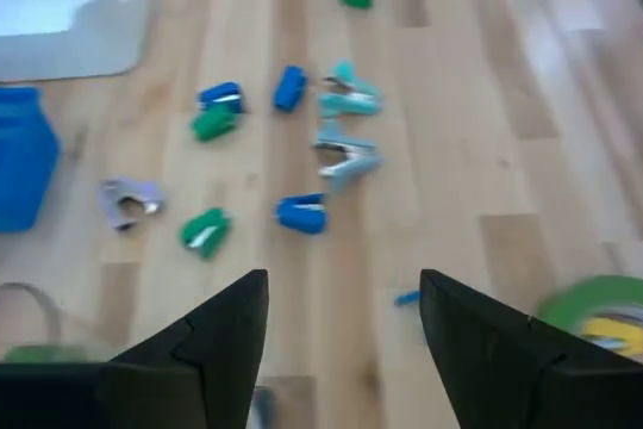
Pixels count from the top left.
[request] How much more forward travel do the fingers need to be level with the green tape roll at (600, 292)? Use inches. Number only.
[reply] 4.9
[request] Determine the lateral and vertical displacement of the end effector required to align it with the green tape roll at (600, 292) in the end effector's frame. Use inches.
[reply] right by 7.1 / down by 3.0
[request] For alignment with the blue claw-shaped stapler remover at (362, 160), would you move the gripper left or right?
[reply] right
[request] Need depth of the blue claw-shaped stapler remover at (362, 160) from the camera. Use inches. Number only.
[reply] 12.4
